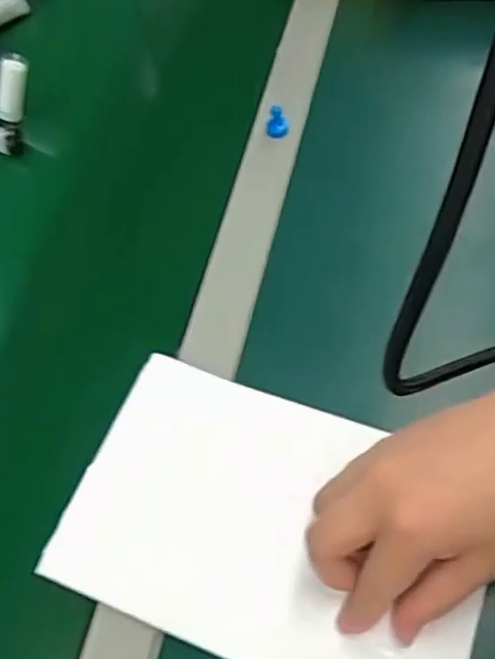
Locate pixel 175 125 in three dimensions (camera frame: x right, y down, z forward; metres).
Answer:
(-0.104, -0.296, 1.000)

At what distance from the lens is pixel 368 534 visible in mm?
334

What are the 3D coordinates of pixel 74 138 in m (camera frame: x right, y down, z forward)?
(-0.251, -0.278, 1.007)

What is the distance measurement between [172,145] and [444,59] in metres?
0.495

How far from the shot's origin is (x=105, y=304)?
0.789 m

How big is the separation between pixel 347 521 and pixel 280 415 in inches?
3.93

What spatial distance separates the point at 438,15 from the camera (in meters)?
0.631

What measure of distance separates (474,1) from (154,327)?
471 millimetres

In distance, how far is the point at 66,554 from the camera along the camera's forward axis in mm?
396

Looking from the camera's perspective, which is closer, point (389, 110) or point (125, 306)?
point (389, 110)

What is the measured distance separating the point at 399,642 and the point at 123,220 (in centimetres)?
55.8

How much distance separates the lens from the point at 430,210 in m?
0.687

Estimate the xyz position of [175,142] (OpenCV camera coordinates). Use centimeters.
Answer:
(-10.7, -27.7, 102.2)

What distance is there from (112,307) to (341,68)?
1.180 ft

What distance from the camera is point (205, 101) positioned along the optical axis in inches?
38.21

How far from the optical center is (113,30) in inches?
34.50

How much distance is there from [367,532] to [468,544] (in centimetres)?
4.7

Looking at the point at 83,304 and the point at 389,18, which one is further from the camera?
the point at 83,304

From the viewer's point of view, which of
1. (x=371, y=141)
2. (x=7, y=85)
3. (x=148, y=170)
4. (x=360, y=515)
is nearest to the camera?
(x=360, y=515)

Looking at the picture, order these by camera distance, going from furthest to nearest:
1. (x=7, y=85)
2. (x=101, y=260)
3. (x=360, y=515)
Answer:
(x=101, y=260) → (x=7, y=85) → (x=360, y=515)

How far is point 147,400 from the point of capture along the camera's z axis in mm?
434

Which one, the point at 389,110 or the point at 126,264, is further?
the point at 126,264

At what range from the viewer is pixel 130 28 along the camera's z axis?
0.874 m
